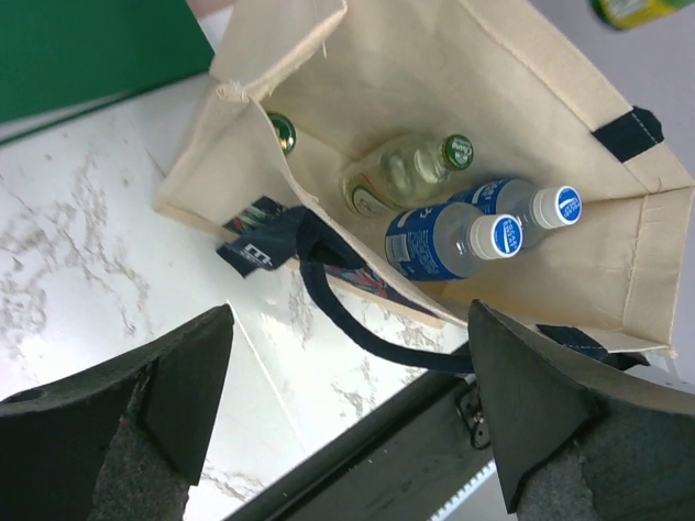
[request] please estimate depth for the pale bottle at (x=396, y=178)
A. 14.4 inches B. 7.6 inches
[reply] A
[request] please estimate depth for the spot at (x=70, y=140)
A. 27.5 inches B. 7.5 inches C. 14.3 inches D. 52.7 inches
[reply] C
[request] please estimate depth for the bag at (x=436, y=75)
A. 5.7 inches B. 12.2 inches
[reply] B
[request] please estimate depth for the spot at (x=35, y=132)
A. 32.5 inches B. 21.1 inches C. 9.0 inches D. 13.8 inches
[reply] D
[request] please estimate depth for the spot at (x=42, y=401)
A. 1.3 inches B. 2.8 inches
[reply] B
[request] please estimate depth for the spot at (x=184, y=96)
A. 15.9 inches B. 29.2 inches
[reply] A
